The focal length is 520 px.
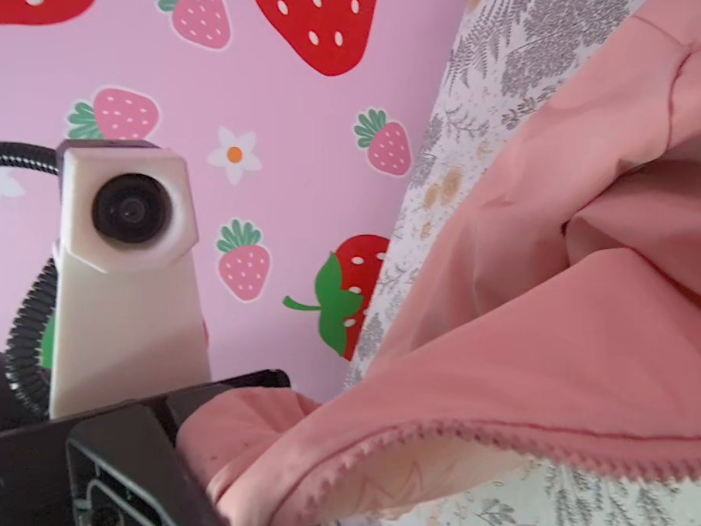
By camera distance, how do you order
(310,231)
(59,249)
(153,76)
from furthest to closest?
(310,231) > (153,76) > (59,249)

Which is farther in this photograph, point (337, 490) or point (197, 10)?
point (197, 10)

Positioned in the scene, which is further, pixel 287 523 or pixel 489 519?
pixel 489 519

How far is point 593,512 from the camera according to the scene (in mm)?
275

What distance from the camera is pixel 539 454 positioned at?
0.333 ft

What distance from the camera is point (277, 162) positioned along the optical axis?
0.662 meters

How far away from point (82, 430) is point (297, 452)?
0.077 metres

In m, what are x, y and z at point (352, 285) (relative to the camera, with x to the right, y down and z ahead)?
(0.005, 0.030, 0.712)

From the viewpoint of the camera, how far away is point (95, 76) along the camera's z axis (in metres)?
0.593

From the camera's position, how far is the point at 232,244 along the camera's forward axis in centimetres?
66.0

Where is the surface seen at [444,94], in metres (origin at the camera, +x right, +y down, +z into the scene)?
(0.115, -0.190, 0.625)

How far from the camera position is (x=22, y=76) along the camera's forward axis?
0.573 m

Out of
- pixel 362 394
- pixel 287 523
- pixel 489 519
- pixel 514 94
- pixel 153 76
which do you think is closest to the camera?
pixel 287 523

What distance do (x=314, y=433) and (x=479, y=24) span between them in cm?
58.7

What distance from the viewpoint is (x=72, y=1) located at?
57.7 cm

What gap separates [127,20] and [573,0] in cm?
46.7

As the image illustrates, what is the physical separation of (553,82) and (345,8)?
0.337m

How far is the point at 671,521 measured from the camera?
23.5 centimetres

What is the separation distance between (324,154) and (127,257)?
53.6 cm

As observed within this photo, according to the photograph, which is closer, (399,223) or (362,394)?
(362,394)

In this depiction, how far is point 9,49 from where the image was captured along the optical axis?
567mm

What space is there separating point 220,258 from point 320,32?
0.958ft

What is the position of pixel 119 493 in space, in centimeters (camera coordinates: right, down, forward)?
(-5.6, 5.3, 12.9)
